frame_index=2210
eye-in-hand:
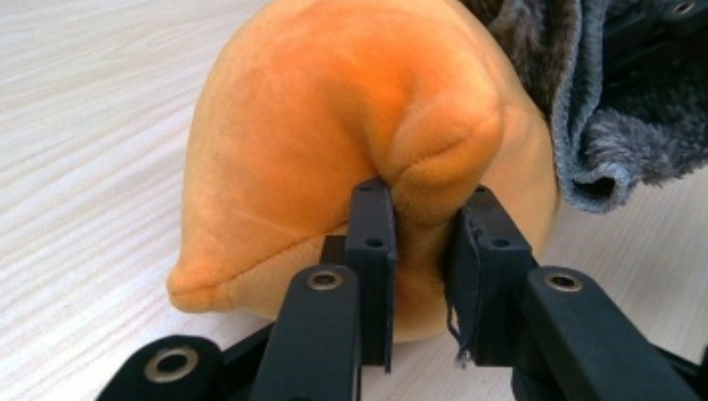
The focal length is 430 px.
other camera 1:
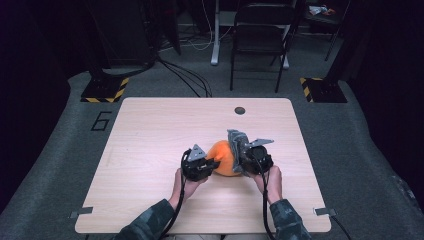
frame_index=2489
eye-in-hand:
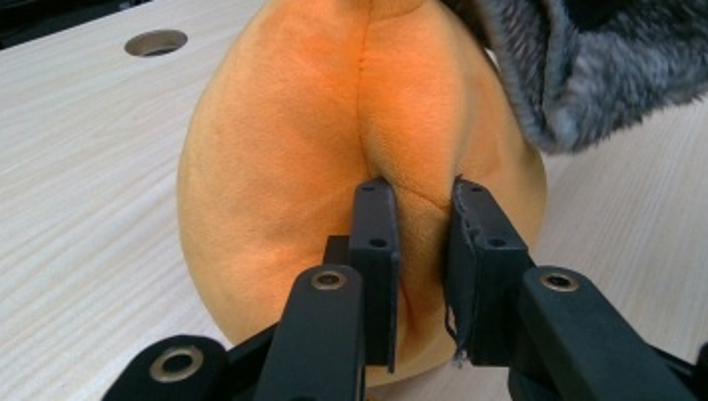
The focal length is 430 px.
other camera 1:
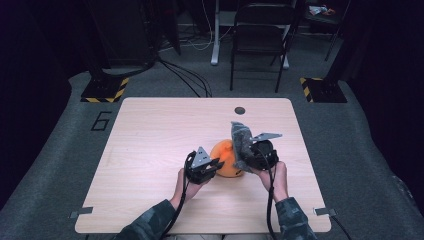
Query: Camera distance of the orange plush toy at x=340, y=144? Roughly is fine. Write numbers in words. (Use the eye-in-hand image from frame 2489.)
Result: ten centimetres
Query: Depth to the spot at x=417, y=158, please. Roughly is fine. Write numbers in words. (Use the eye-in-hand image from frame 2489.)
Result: ten centimetres
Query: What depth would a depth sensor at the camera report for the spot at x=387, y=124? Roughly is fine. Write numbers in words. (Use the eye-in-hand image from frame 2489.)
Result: ten centimetres
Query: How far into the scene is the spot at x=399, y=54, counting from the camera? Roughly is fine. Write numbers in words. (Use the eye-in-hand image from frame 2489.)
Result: nine centimetres
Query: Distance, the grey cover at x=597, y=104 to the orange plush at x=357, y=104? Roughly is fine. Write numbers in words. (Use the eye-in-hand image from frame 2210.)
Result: eight centimetres
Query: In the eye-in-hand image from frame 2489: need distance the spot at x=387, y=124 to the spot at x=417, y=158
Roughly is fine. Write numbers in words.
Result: one centimetre
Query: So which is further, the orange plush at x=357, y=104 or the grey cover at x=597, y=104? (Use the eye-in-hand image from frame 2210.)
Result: the grey cover
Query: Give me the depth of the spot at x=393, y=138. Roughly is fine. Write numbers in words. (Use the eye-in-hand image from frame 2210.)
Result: nine centimetres
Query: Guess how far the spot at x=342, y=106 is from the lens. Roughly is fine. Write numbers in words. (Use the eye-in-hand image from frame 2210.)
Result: nine centimetres
